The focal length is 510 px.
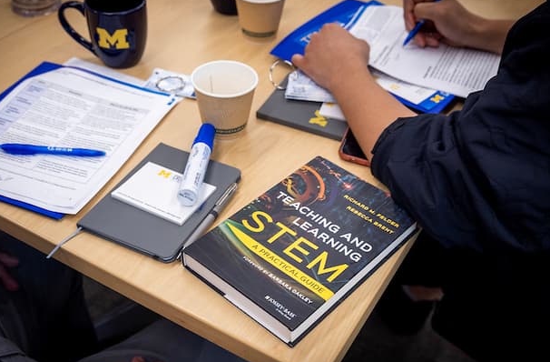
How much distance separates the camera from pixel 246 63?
0.97m

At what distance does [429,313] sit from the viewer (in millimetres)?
1460

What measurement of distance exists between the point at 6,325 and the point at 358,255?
0.62 meters

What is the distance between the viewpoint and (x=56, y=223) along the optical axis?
685 mm

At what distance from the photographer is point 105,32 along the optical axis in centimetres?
90

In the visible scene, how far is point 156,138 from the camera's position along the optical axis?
32.1 inches

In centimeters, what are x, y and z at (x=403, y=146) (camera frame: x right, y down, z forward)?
(18, -5, 72)

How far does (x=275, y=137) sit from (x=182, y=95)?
0.63 ft

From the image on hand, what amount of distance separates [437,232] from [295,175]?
0.21m

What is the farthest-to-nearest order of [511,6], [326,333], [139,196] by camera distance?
[511,6] > [139,196] > [326,333]

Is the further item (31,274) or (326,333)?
(31,274)

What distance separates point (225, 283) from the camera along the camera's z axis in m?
0.59

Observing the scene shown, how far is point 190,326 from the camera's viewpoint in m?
0.61

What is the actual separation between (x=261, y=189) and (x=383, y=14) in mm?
576

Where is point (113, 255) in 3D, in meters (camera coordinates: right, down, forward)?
(-0.20, 0.09, 0.65)

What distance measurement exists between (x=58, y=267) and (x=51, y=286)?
0.04 m

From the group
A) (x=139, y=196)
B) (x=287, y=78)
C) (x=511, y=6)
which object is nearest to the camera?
(x=139, y=196)

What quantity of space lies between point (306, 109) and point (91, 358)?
0.55 m

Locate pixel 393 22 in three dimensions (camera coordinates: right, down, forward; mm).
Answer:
(248, -332, 1081)

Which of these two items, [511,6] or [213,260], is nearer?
[213,260]

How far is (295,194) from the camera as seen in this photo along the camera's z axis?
0.71m

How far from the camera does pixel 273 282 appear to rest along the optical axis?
23.4 inches
